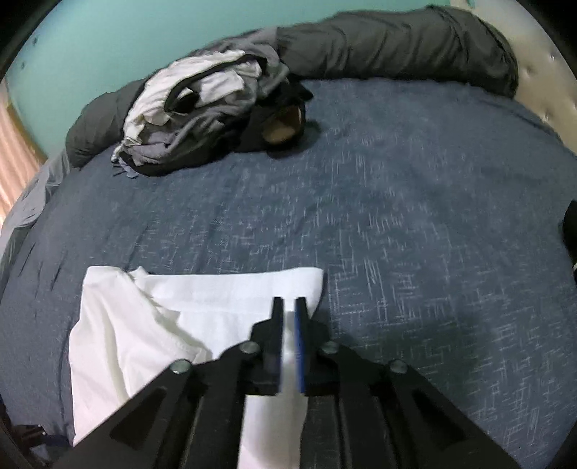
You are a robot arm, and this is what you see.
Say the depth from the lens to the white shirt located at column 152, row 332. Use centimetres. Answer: Depth: 13.7 centimetres.
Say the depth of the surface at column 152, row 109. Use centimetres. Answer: Depth: 28.1 centimetres.
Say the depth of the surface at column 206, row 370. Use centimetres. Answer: Depth: 6.8 centimetres.
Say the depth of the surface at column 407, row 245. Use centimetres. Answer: Depth: 15.9 centimetres.
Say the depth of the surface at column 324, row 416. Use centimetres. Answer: Depth: 10.6 centimetres.
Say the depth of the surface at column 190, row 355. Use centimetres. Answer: Depth: 12.4 centimetres.
